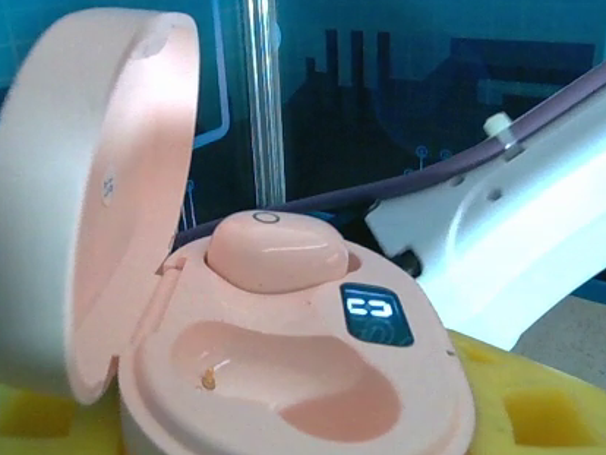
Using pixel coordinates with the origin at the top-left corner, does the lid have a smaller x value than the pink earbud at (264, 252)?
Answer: yes
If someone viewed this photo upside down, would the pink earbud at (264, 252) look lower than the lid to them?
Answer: no
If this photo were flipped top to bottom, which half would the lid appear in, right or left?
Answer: left
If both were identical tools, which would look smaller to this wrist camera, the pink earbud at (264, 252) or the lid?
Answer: the pink earbud
